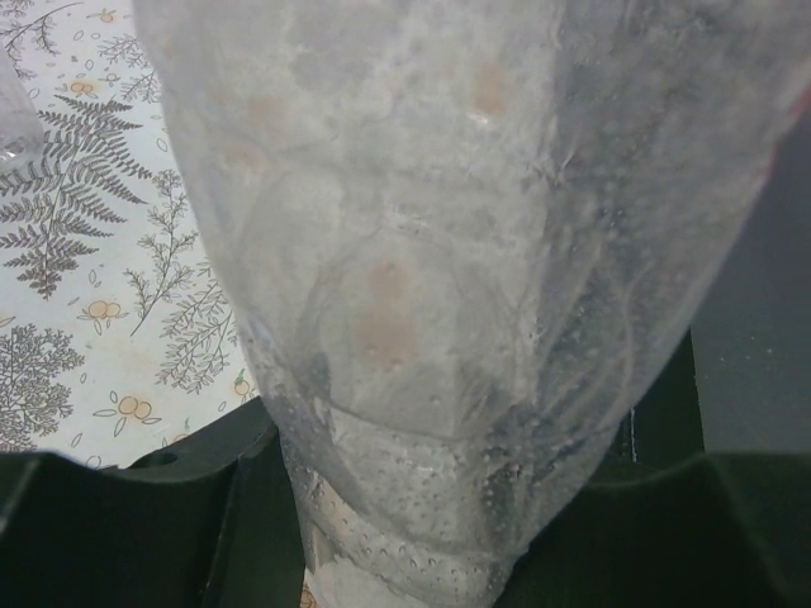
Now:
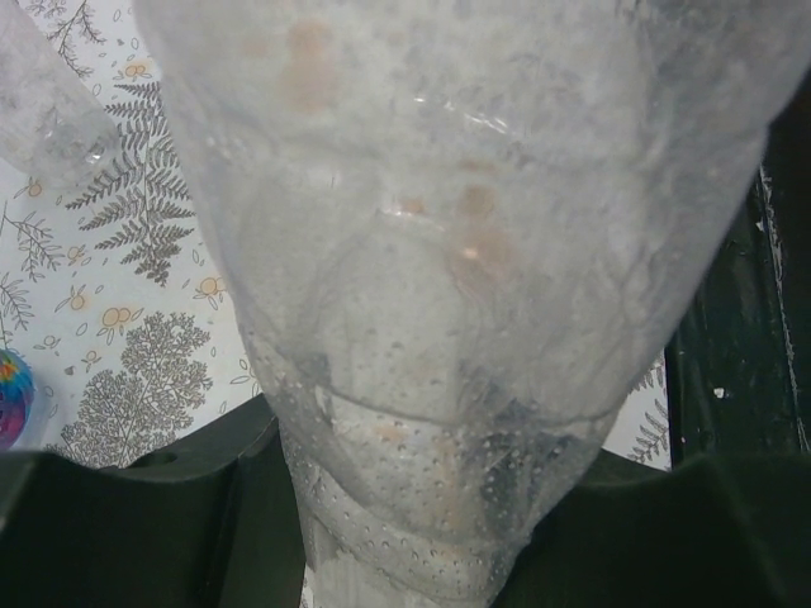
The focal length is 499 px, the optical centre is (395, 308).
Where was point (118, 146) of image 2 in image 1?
[40, 151]
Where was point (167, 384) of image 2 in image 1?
[17, 403]
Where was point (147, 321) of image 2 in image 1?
[15, 331]
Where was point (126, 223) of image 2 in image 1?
[23, 227]
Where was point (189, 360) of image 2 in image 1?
[52, 381]
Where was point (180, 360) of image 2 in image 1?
[41, 380]
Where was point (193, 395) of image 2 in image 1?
[44, 421]
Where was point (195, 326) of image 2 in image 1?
[70, 347]
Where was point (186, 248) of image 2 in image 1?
[84, 267]
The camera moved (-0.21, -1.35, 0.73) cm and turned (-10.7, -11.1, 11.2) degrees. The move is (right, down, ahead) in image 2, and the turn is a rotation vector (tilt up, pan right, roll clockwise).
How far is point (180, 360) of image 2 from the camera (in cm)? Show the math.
In image 1: (41, 380)
Lens distortion: small
With the camera's turn undone = (41, 380) rotated by (10.7, 11.1, -11.2) degrees = (184, 335)
Parallax in y = 335 - 360 = -25 px
Pixels from centre = 335 - 308 = 27 px
Depth = (focal length * move down - pixels from centre * move ahead) / parallax = (499 * (-1.35) - 27 * 0.73) / (-25) = (-673.65 - 19.71) / (-25) = -693.36 / (-25) = 27.7 cm
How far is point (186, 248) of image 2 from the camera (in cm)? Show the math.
In image 1: (84, 267)
Lens distortion: small
With the camera's turn undone = (84, 267) rotated by (10.7, 11.1, -11.2) degrees = (189, 228)
Parallax in y = 228 - 248 = -20 px
Pixels from centre = 228 - 308 = -80 px
Depth = (focal length * move down - pixels from centre * move ahead) / parallax = (499 * (-1.35) - (-80) * 0.73) / (-20) = (-673.65 - (-58.4)) / (-20) = -615.25 / (-20) = 30.8 cm
